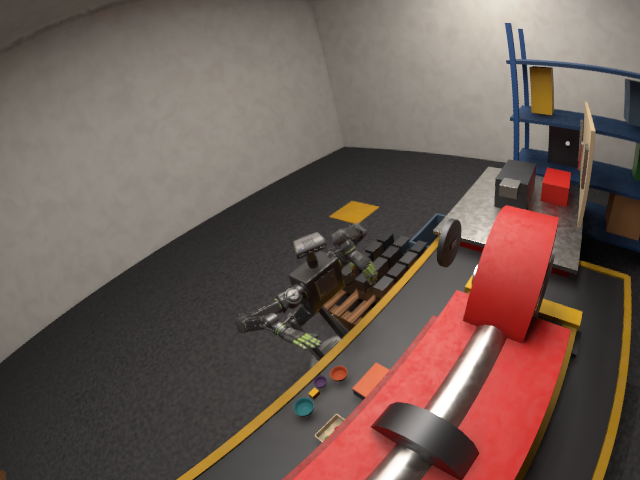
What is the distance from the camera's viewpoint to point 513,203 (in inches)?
88.91

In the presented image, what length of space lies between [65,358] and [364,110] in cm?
825.2

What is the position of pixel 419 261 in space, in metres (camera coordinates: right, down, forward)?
(0.757, 0.164, 2.229)

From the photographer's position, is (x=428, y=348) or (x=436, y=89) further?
(x=436, y=89)

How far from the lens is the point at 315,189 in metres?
6.157

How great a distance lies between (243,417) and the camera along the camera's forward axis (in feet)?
7.409

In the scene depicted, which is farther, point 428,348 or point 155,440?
point 155,440

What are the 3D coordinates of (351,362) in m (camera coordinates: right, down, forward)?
(0.180, 0.700, 1.638)

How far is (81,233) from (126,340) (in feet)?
8.102

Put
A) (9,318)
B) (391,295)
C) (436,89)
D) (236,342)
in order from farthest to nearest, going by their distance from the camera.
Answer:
(436,89) → (9,318) → (236,342) → (391,295)

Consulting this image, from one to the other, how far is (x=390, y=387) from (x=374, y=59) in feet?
23.672

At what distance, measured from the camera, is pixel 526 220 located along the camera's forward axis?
1021 mm

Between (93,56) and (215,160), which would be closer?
(93,56)

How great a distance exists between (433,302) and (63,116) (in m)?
5.976

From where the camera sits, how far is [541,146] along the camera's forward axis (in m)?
4.628

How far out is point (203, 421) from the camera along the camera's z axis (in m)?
2.260

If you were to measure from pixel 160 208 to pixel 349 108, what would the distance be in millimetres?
5364

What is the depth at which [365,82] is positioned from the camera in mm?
6802

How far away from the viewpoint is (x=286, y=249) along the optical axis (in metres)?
4.434

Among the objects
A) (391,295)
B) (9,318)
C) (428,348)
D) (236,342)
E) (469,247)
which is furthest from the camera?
(9,318)

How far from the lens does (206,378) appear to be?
2.690 metres

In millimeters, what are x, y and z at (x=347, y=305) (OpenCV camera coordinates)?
(272, 647, 2952)

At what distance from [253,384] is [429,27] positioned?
22.254 feet
